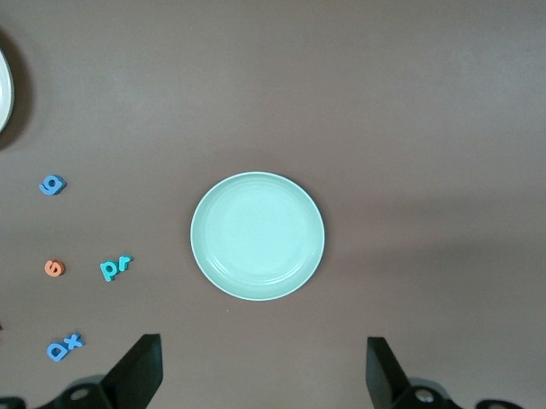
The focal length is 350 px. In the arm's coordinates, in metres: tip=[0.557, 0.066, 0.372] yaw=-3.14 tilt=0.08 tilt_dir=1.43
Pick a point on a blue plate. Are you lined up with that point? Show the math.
Blue plate: at (257, 229)
Going straight down, the gripper lands at: (283, 209)
Error right in the image ≈ -0.040 m
Error up in the image ≈ -0.031 m
Image right, in the arm's axes = (cos(yaw), sin(yaw)) = (cos(-3.14), sin(-3.14)) = (-1.000, -0.002)
Image up, in the arm's axes = (-sin(yaw), cos(yaw)) = (0.002, -1.000)
Move = error right · image right + error up · image up = -0.040 · (-1.000, -0.002) + (-0.031) · (0.002, -1.000) = (0.040, 0.031) m
Target = tip + move = (0.557, 0.066) + (0.040, 0.031) = (0.597, 0.097) m
Length of the move = √(0.040² + 0.031²) = 0.051 m
Lined up (within 0.02 m)? 0.051 ≥ 0.02, so no
